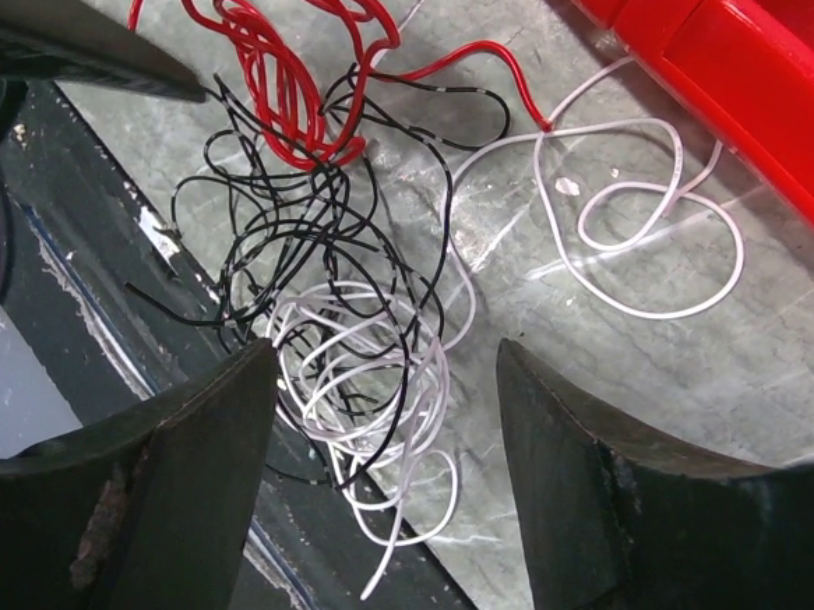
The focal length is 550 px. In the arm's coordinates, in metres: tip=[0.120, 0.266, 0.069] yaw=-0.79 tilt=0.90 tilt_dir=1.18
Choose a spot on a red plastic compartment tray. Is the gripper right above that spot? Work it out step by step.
Red plastic compartment tray: pixel (737, 28)
Spot straight below the gripper: (461, 324)
Offset right in the image ≈ 0.082 m
Offset up in the image ≈ 0.077 m
Image right, in the arm's axes = (cos(yaw), sin(yaw)) = (cos(-0.79), sin(-0.79)) = (0.704, -0.710)
Image up, in the arm's axes = (-sin(yaw), cos(yaw)) = (0.710, 0.704)
Move = offset right × image right + offset up × image up = 0.082 × (0.704, -0.710) + 0.077 × (0.710, 0.704) = (0.112, -0.004) m
Target = tip + move = (0.120, 0.266) + (0.112, -0.004) = (0.232, 0.262) m
Distance to move = √(0.112² + (-0.004)²) = 0.112 m
Lined up (within 0.02 m)? 0.112 ≥ 0.02, so no
